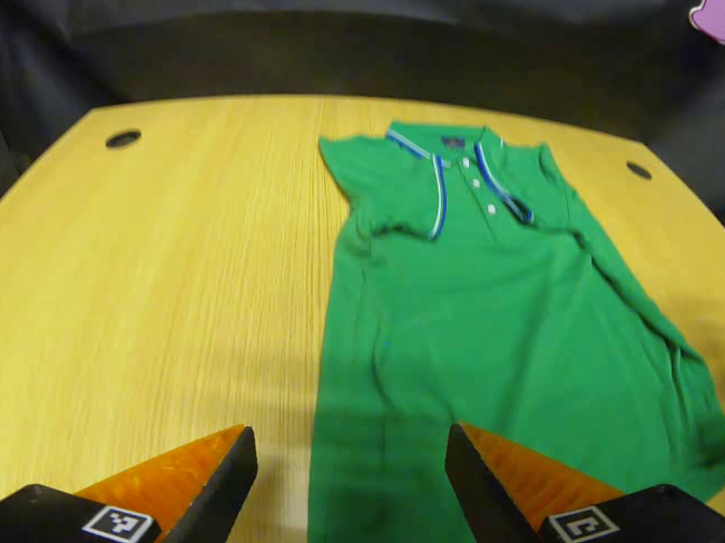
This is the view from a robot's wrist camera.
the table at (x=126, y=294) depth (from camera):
9.6 inches
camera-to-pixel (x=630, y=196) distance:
17.1 inches
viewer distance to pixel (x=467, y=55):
15.3 inches
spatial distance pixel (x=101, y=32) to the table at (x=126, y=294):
17.5 inches
